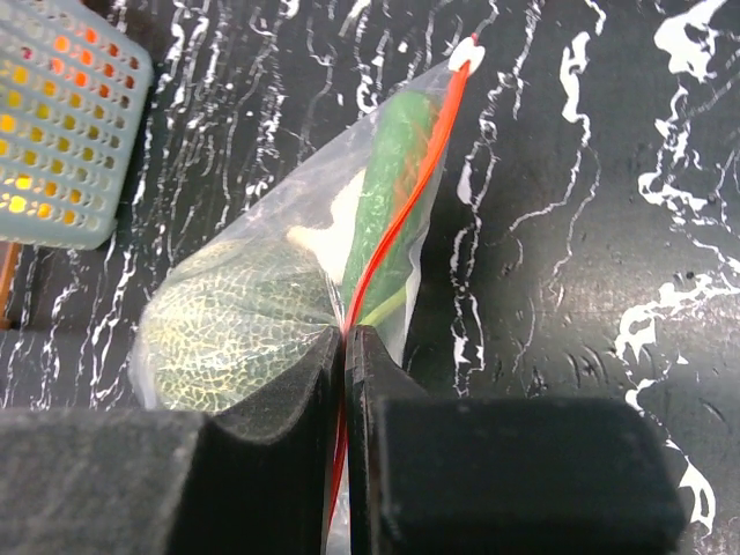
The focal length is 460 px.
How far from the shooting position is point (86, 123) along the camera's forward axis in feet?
1.463

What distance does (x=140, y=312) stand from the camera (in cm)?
45.0

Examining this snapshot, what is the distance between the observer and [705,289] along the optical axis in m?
0.208

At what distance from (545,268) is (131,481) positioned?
0.243m

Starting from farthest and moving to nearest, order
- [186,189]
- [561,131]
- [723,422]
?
1. [186,189]
2. [561,131]
3. [723,422]

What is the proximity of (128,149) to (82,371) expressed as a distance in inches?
9.74

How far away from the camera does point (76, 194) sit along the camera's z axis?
1.500ft

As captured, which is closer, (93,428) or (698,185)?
(93,428)

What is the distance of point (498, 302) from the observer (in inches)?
10.20

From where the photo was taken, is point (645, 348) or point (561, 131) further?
point (561, 131)

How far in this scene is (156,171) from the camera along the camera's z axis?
1.555 ft

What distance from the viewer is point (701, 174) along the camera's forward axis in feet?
0.707

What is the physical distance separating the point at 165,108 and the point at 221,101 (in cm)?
9.4

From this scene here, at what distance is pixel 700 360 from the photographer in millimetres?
205

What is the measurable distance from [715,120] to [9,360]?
2.533 feet

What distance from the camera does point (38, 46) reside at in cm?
40.1

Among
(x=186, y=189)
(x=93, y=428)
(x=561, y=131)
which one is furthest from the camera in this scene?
(x=186, y=189)

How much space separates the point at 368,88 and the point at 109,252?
350 mm

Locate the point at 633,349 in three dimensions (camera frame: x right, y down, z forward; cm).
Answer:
(12.8, 3.3, 22.0)

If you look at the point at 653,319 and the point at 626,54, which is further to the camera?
the point at 626,54

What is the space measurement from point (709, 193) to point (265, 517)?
245 millimetres

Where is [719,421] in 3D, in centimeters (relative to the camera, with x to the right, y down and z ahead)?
(15.4, 6.1, 19.8)

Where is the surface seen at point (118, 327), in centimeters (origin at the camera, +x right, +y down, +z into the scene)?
(-26.1, 4.7, 46.6)
